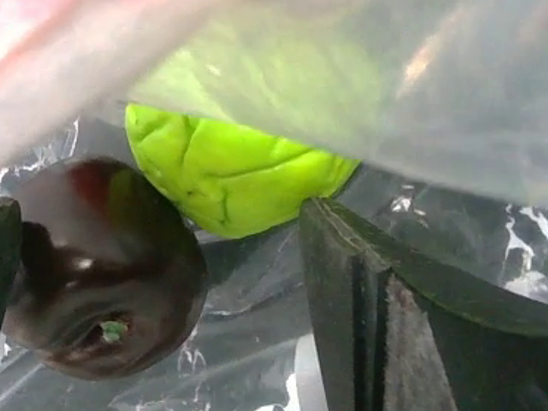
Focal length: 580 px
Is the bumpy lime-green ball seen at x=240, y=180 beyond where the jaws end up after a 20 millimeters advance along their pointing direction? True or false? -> False
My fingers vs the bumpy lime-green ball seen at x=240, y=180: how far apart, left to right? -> Approximately 0.8 inches to the right.
